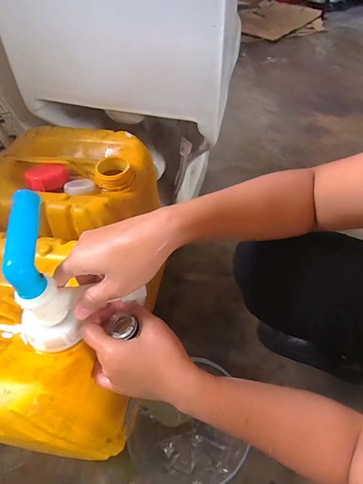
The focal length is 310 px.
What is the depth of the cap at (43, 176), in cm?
48.1
